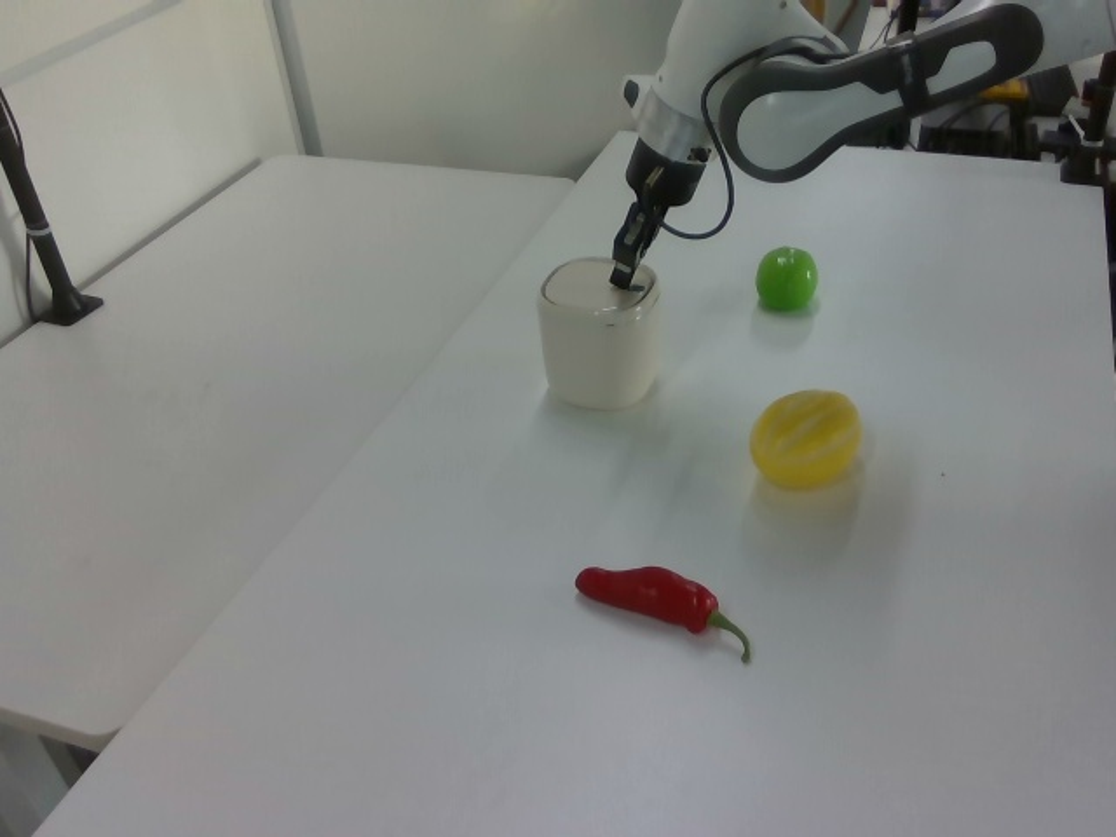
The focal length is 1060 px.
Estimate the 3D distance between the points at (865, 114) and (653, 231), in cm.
29.1
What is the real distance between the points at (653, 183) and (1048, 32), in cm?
37.7
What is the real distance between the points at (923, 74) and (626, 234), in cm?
33.6
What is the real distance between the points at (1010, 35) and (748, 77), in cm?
20.5
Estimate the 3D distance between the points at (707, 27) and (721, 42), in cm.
1.9
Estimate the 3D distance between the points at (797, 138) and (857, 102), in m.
0.05
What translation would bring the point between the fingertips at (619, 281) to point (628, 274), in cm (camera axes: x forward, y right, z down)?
-1.8, 0.9, -0.5
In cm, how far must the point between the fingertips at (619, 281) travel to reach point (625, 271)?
2.9
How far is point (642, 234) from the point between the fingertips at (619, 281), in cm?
8.9
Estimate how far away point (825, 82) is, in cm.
87.1
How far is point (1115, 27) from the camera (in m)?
0.84
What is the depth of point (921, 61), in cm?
84.4
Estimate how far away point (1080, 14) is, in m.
0.82
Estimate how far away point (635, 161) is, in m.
1.07
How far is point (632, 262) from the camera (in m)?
1.12
